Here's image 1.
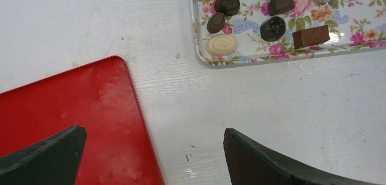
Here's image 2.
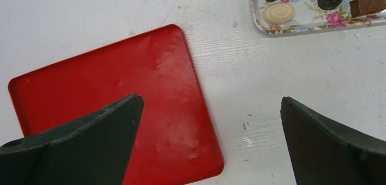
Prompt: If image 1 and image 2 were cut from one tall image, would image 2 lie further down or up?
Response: Down

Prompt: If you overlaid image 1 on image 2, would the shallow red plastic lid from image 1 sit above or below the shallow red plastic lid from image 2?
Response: Below

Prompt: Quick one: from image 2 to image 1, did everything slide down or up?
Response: Down

